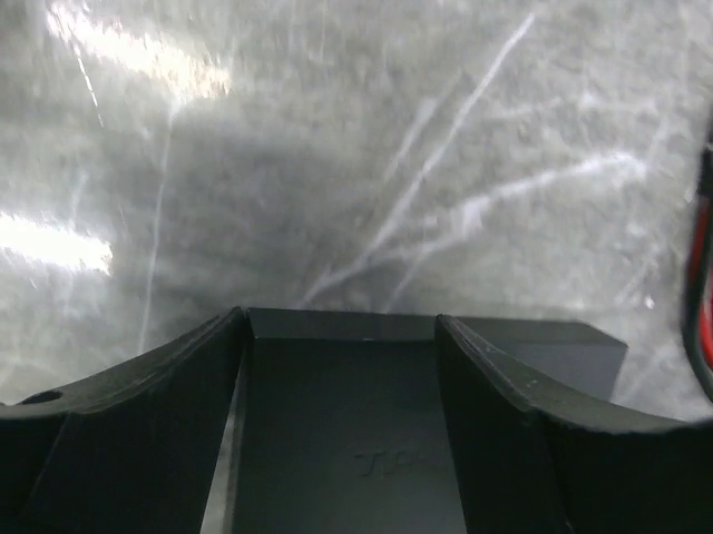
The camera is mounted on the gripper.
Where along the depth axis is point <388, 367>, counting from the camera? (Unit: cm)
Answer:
17.2 centimetres
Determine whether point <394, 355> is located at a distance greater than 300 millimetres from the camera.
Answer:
Nope
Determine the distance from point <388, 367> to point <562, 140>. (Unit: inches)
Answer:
4.6 inches
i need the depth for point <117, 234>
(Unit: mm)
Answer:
134 millimetres
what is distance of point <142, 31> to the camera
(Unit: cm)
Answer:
12.2 centimetres
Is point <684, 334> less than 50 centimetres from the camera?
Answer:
Yep
